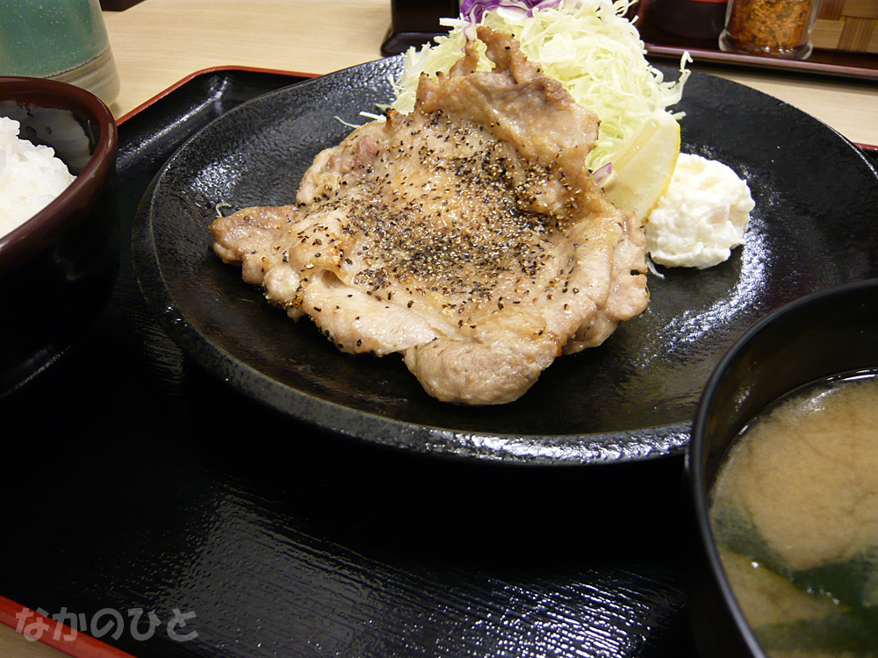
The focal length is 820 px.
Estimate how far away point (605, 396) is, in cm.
27.0
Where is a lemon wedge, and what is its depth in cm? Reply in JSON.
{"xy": [644, 166], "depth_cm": 33.5}
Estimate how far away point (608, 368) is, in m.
0.28
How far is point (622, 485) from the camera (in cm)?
24.8
